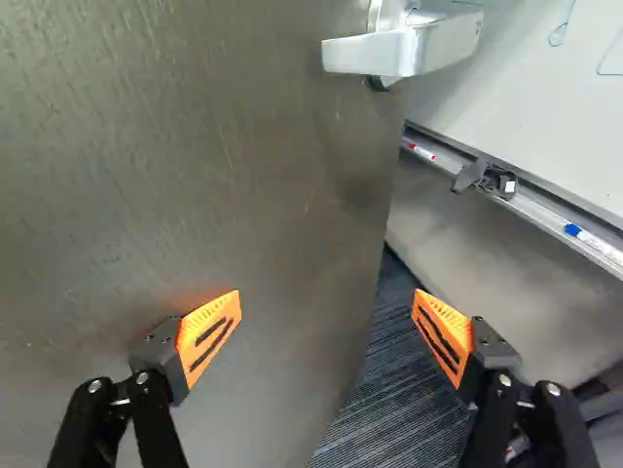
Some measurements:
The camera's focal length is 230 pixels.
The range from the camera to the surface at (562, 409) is 8.8 cm.
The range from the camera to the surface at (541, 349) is 69.7 cm.
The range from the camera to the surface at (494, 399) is 9.4 cm.
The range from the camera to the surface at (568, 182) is 48.0 cm.
